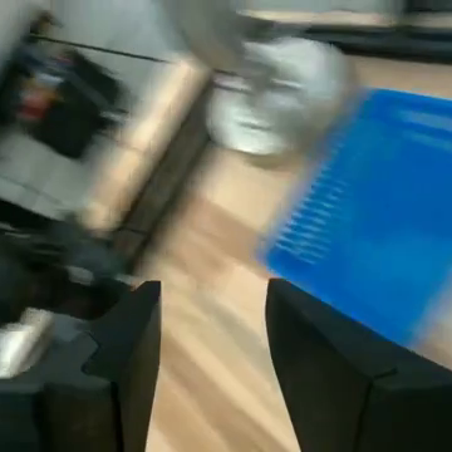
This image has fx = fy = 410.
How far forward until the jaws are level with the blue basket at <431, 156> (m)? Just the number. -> 0.210
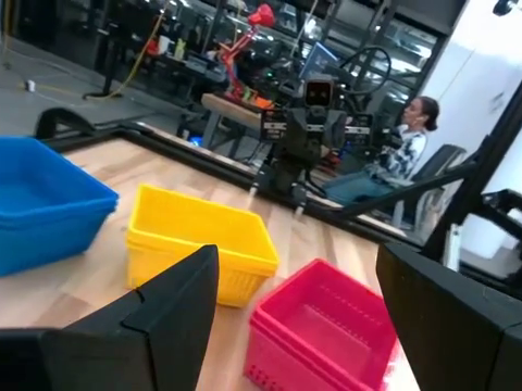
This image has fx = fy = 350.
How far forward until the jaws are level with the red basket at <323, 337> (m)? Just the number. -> 0.205
